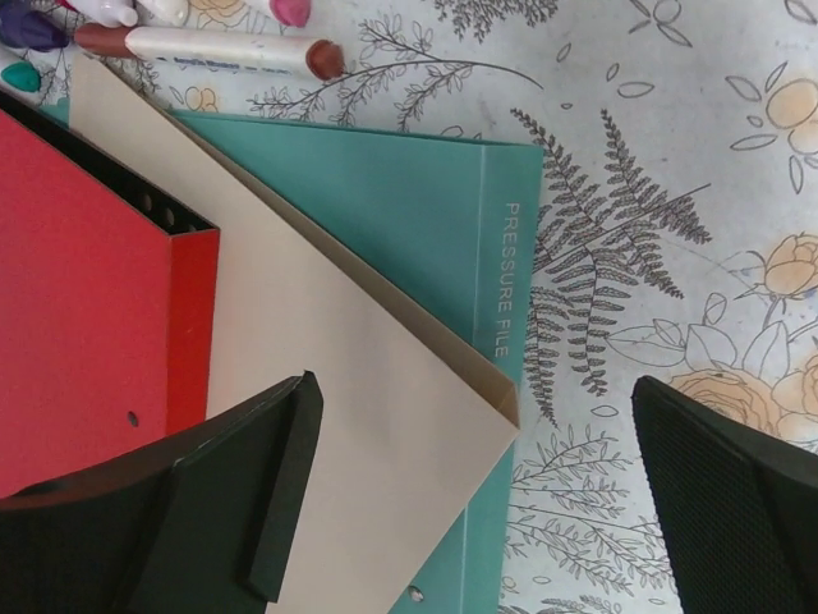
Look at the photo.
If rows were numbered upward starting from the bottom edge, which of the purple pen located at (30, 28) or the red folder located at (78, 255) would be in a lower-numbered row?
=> the red folder
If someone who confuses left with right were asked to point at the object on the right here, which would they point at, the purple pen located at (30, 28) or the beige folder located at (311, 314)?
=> the purple pen
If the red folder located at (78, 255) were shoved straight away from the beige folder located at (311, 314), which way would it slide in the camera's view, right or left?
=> left
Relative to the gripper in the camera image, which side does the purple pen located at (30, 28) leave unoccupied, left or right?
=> right
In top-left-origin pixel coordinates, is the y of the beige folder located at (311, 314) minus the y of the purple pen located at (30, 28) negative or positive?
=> positive
